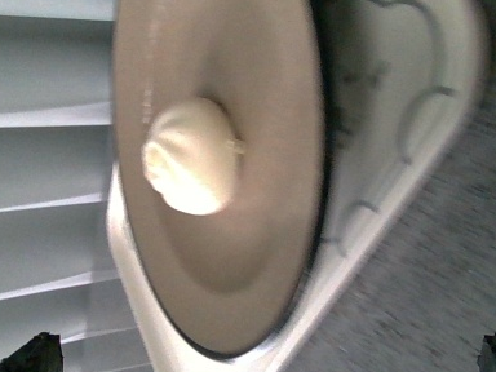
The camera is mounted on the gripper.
The forward distance from the fingertips along the tool axis to the beige plate @ (213, 25) is 193mm.
For pointing at the beige plate @ (213, 25), the required shift in the wrist image is up.
Measured left/right from the fingertips, the beige plate @ (213, 25) sits 10mm to the left.
